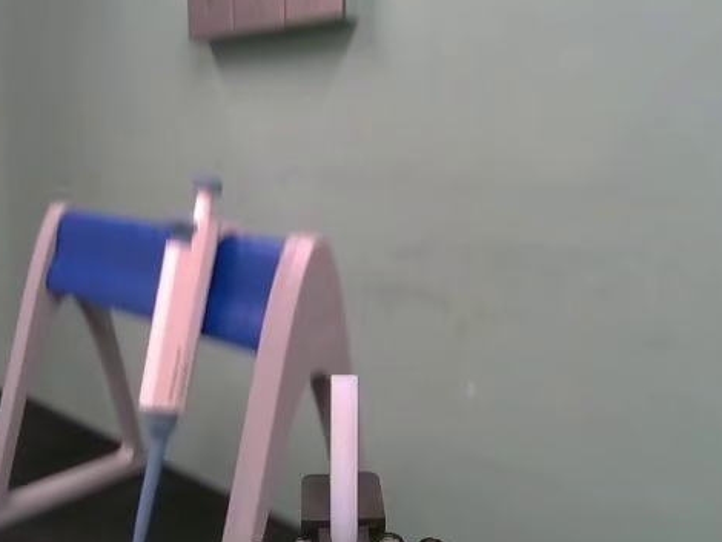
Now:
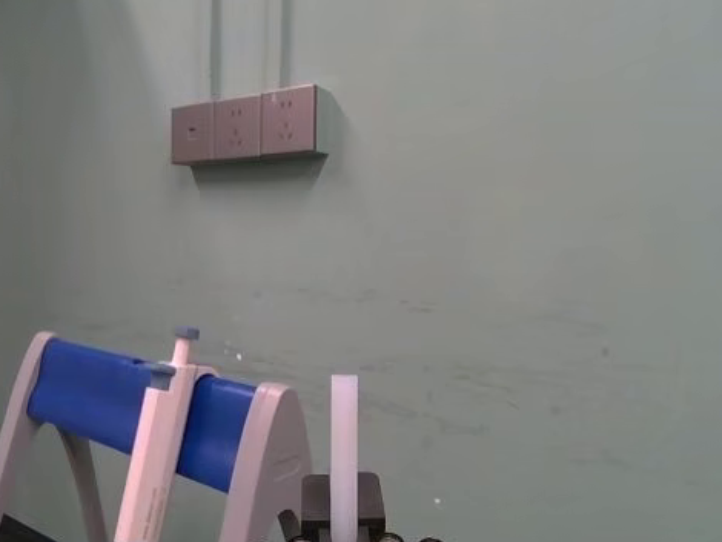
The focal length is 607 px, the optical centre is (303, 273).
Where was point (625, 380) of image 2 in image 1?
[681, 255]
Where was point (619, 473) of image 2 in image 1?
[667, 354]
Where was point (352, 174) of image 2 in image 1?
[385, 41]
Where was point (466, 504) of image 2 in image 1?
[500, 388]
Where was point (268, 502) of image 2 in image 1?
[299, 360]
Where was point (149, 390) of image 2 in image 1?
[170, 246]
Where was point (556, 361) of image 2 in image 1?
[605, 238]
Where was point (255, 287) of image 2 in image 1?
[281, 171]
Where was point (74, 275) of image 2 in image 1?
[94, 168]
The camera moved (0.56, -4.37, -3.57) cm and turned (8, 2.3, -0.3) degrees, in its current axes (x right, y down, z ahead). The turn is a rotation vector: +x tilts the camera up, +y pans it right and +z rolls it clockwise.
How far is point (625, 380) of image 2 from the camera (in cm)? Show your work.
Match in image 1: (681, 255)
Lens distortion: small
With the camera's turn undone = (681, 255) rotated by (-8, -2.3, 0.3) degrees = (650, 341)
Parallax in y = 341 - 380 = -39 px
Pixels from centre = 341 - 273 = 68 px
Depth = (focal length · move down - pixels from centre · move ahead) / parallax = (607 · (-4.37) - 68 · (-3.57)) / (-39) = (-2652.59 - (-242.76)) / (-39) = -2409.83 / (-39) = 61.8 cm
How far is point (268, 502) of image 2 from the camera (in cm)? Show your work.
Match in image 1: (299, 360)
Lens distortion: small
With the camera's turn undone = (299, 360) rotated by (-8, -2.3, 0.3) degrees = (273, 449)
Parallax in y = 449 - 502 = -53 px
Pixels from centre = 449 - 273 = 176 px
Depth = (focal length · move down - pixels from centre · move ahead) / parallax = (607 · (-4.37) - 176 · (-3.57)) / (-53) = (-2652.59 - (-628.32)) / (-53) = -2024.27 / (-53) = 38.2 cm
